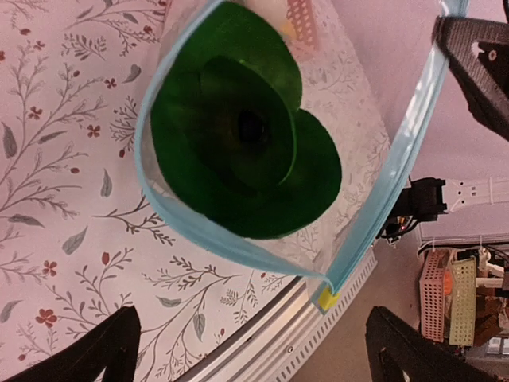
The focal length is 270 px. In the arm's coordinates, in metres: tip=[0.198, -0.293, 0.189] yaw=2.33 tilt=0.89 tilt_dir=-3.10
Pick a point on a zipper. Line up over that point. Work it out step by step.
Zipper: at (390, 191)
Where the gripper would land: (131, 269)
Gap right in the image ≈ 0.060 m
Gap up in the image ≈ 0.053 m
Image right, in the arm's axes = (cos(yaw), sin(yaw)) = (cos(2.33), sin(2.33)) = (-0.688, 0.725)
Image up, in the arm's axes = (-sin(yaw), cos(yaw)) = (-0.725, -0.688)
Move = gap right × image right + gap up × image up = 0.060 × (-0.688, 0.725) + 0.053 × (-0.725, -0.688) = (-0.080, 0.007) m
Target = tip + move = (0.198, -0.293) + (-0.080, 0.007) = (0.118, -0.286) m
Length of the move = √((-0.080)² + 0.007²) = 0.080 m
Lined up before the move (within 0.02 m)? 0.080 ≥ 0.02, so no
